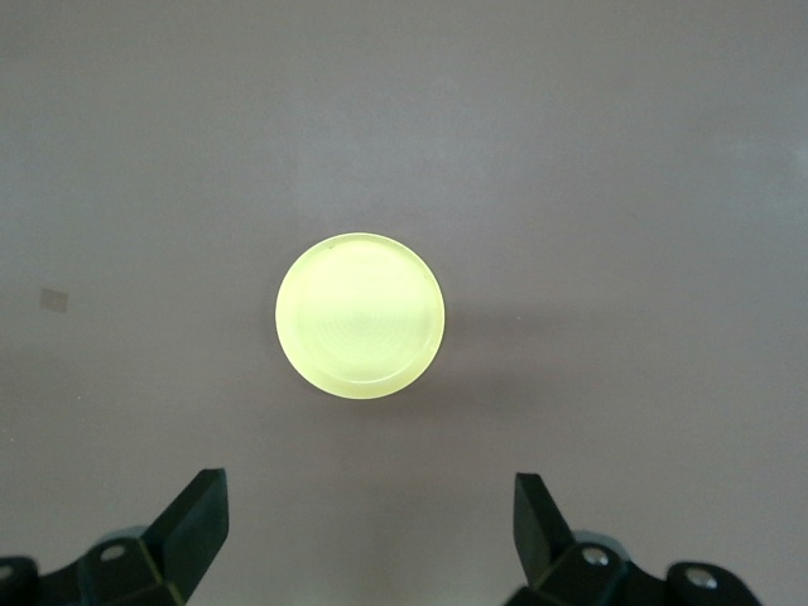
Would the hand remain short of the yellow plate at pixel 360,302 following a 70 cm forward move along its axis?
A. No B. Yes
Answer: A
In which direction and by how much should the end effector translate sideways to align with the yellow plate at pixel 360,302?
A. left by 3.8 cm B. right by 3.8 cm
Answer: A
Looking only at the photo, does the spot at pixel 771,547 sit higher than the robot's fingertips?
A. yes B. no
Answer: B
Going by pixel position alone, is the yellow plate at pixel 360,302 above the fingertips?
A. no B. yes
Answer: B
